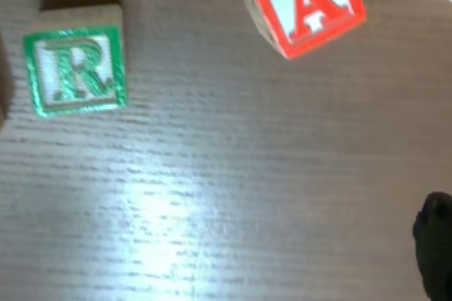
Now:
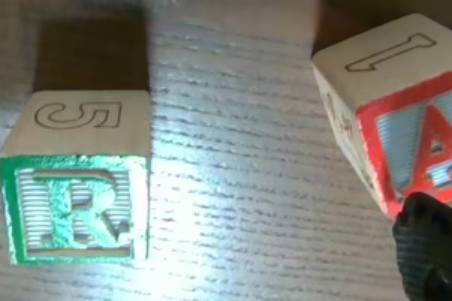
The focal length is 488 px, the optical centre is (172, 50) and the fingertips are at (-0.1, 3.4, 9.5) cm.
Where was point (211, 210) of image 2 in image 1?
[173, 84]
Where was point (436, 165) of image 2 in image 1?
[310, 16]
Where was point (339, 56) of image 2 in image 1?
out of view
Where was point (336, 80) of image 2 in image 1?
out of view
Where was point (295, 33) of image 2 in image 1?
out of view
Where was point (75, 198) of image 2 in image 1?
[74, 62]
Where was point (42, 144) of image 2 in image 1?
[50, 26]
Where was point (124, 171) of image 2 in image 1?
[106, 39]
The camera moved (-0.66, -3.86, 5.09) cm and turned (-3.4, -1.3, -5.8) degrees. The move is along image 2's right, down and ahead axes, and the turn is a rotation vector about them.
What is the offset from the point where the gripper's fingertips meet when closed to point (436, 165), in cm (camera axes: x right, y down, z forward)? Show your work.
Same point in image 1: (310, 16)
Lens distortion: small
With the camera's turn undone = (310, 16) rotated by (3.4, 1.3, 5.8) degrees = (327, 1)
Shift in y = 1 - 165 = -164 px
Pixels from centre = 1 - 50 = -49 px
Depth = (focal length * move down - pixels from centre * move ahead) / shift = (488 * (-3.86) - (-49) * 5.09) / (-164) = (-1883.68 - (-249.41)) / (-164) = -1634.27 / (-164) = 10.0 cm
Right of the camera = (x - centre x) * depth / focal length = (436 - 172) * 10.0 / 488 = 5.4 cm
Down from the camera = (y - centre y) * depth / focal length = (165 - 50) * 10.0 / 488 = 2.4 cm
Offset = (right, down, depth) - fingertips = (5.4, 2.4, 10.0) - (-0.1, 3.4, 9.5) = (5.5, -1.0, 0.5) cm
Would closing now pinch that exact spot? no
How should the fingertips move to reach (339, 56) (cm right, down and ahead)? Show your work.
Same point in image 1: out of view, so can't triangulate
Depth: about 11.5 cm
Right of the camera = (x - centre x) * depth / focal length = (339 - 172) * 11.5 / 488 = 3.9 cm
Down from the camera = (y - centre y) * depth / focal length = (56 - 50) * 11.5 / 488 = 0.1 cm
Offset = (right, down, depth) - fingertips = (3.9, 0.1, 11.5) - (-0.1, 3.4, 9.5) = (4.0, -3.3, 2.0) cm
Would closing now pinch that exact spot? no
